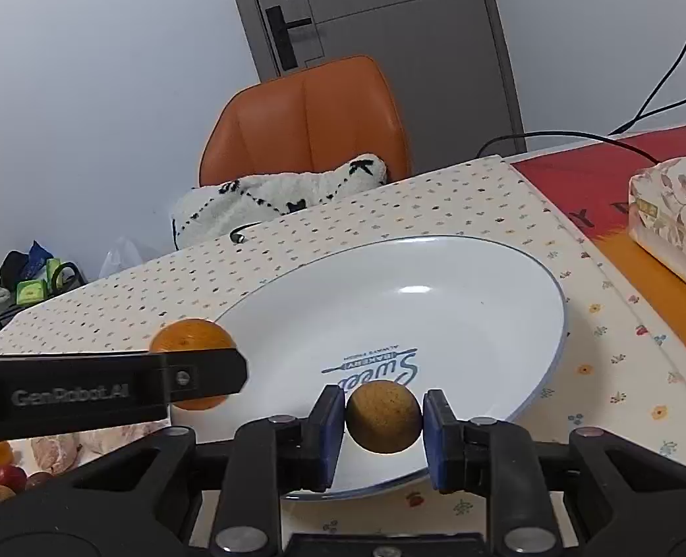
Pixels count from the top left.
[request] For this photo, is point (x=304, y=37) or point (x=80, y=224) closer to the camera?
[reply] Point (x=304, y=37)
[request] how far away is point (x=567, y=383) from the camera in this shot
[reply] 213 mm
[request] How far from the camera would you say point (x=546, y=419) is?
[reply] 200 mm
